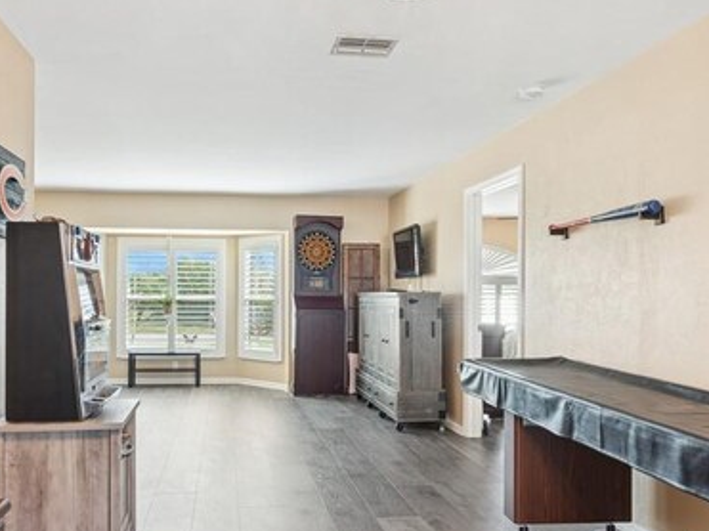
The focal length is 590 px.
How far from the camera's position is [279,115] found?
410 cm

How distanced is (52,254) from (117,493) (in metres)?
1.04

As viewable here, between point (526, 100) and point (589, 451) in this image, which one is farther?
point (526, 100)

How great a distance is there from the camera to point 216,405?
21.1ft

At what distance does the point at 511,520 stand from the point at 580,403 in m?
1.02

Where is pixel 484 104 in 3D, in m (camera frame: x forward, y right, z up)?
(3.95, 0.83, 1.04)

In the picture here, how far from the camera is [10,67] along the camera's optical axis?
2701mm

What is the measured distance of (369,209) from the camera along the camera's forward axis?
7.78 meters

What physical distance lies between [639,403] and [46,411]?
237 centimetres

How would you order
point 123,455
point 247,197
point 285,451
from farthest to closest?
point 247,197, point 285,451, point 123,455

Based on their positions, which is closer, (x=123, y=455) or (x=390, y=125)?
(x=123, y=455)

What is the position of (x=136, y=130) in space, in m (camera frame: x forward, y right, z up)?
(4.39, -1.64, 1.00)

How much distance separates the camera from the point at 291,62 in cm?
317

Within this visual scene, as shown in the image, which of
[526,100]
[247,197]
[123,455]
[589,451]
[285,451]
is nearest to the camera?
[123,455]

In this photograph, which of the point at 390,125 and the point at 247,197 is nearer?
the point at 390,125

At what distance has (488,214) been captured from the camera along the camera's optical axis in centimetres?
854

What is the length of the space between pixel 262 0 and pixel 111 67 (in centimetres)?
113

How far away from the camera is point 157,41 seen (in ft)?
9.34

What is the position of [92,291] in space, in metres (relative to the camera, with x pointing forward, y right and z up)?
(2.84, -1.30, -0.13)

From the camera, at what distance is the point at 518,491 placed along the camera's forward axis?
297 centimetres

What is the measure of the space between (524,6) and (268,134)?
2.41m

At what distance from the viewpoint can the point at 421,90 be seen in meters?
3.68

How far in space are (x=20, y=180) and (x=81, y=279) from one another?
0.54 m
